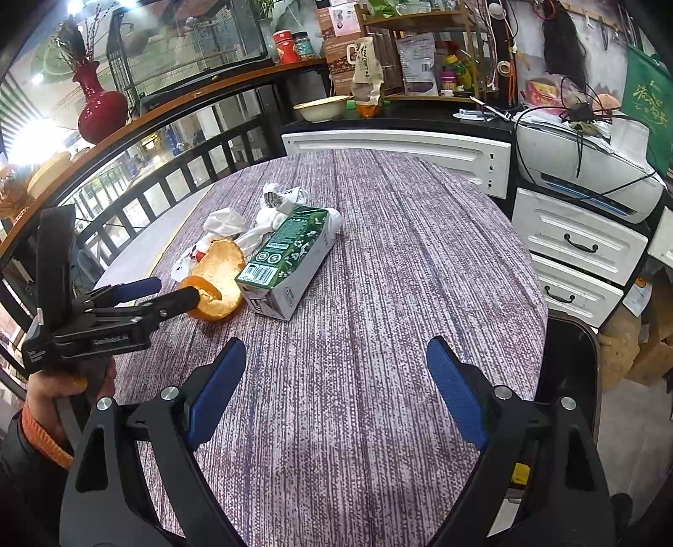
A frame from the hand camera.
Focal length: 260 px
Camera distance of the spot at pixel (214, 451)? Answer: I'd estimate 14.6 cm.
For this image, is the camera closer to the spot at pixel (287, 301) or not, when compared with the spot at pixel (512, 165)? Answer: Yes.
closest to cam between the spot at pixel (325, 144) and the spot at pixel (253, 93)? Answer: The spot at pixel (325, 144), I think.
